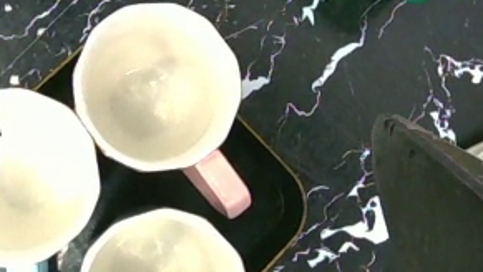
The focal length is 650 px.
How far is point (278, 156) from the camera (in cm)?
44.1
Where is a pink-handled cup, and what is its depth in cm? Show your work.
Location: (156, 77)
Endpoints: (143, 172), (215, 28)
Span in pixels = √((215 − 143)² + (172 − 28)²) = 161 px
Actual span ≈ 8.0 cm
Depth = focal length × actual span ÷ span in pixels = 650 × 8.0 ÷ 161 = 32.3 cm
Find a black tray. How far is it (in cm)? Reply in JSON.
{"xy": [263, 233], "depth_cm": 42.5}
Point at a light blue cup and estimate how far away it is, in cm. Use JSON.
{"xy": [45, 196], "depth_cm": 30.8}
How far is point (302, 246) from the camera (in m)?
0.43
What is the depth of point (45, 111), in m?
0.31
